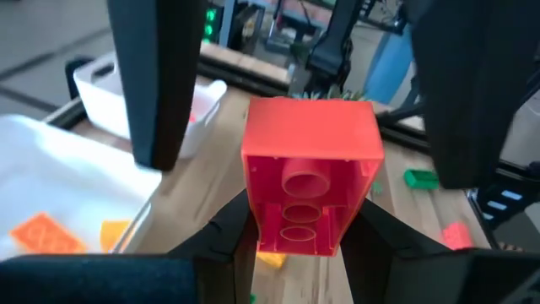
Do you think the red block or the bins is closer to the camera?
The red block.
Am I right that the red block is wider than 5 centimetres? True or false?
False.
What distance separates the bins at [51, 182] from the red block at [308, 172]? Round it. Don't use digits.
Forty centimetres.
